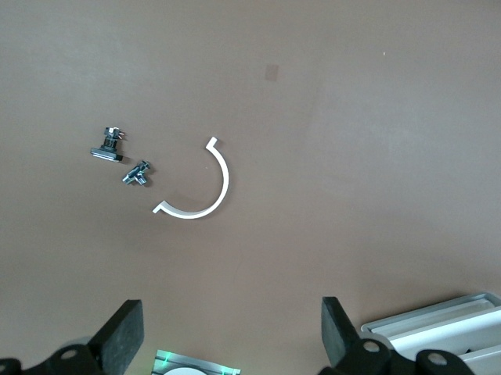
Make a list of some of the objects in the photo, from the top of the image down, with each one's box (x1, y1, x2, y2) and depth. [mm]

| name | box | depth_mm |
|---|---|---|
| white curved plastic handle | [153, 137, 229, 220] | 613 |
| metal pipe fitting | [122, 160, 150, 185] | 600 |
| gray box | [362, 292, 501, 375] | 562 |

